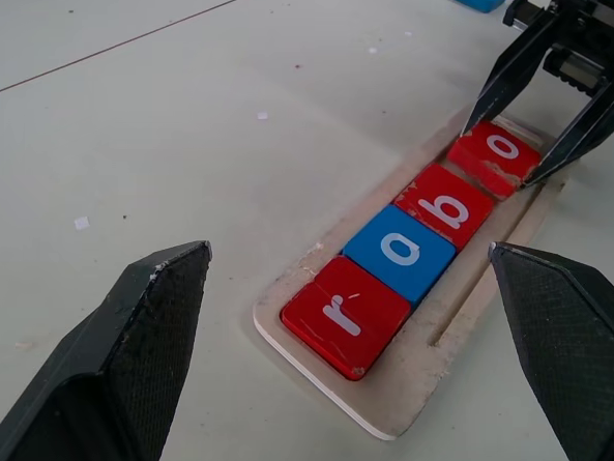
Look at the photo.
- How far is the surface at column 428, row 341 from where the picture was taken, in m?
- approx. 0.134 m
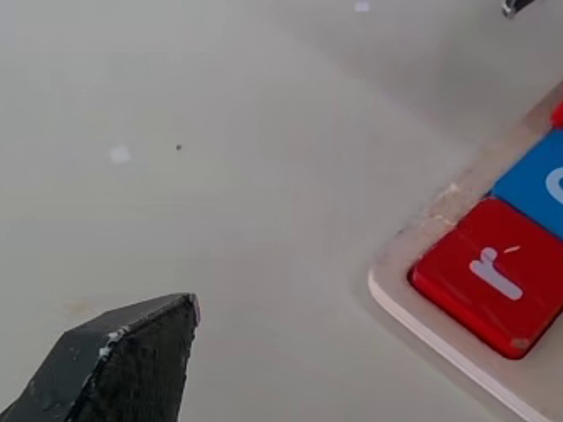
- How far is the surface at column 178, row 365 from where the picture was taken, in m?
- approx. 0.098 m
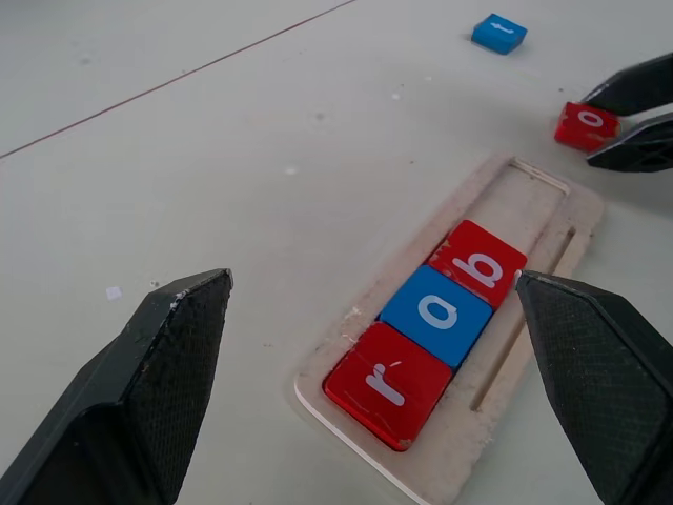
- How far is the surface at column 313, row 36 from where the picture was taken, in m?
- approx. 0.288 m
